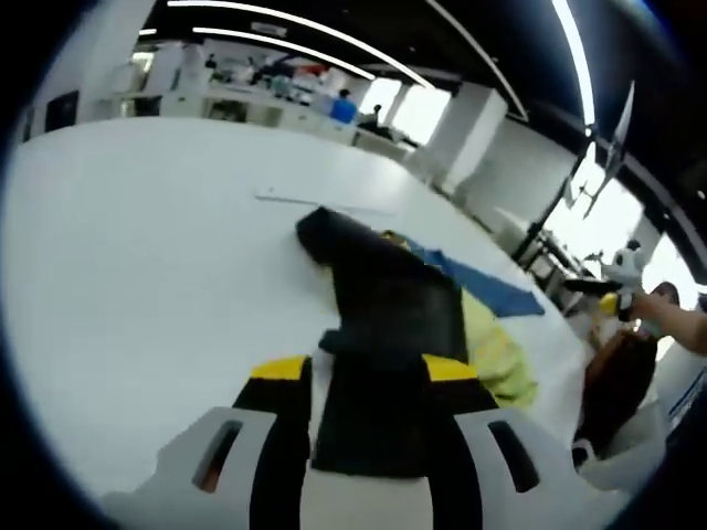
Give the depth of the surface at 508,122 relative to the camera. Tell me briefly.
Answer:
The camera sees the surface at 508,122 at a depth of 340 cm.
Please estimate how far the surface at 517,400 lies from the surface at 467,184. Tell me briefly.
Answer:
distance from the surface at 517,400 to the surface at 467,184 is roughly 449 cm
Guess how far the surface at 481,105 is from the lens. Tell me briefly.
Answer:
From where the picture was taken, the surface at 481,105 is about 296 cm away.
